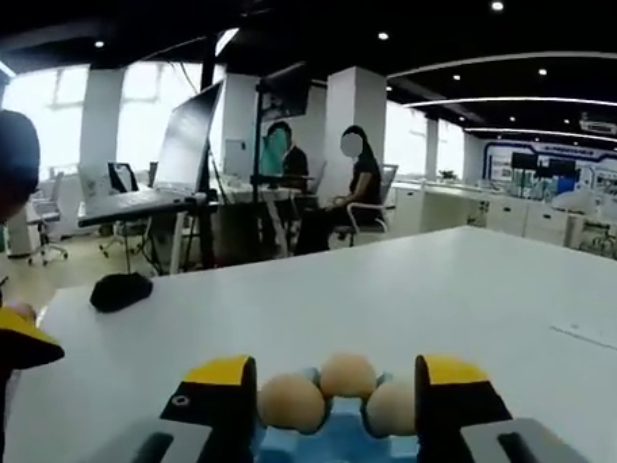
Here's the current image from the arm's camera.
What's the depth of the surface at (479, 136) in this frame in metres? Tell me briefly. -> Around 5.57 m.
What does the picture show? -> A gripper with black and yellow fingertips is over a white table with round tan objects between its jaws, in an office where people sit in the background.
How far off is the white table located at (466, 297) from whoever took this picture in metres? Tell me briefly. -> 0.39 m.
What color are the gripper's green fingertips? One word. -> Yellow.
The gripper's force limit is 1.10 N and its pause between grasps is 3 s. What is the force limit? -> The force limit is 1.10 N.
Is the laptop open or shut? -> Open.
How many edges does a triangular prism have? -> Nine edges.
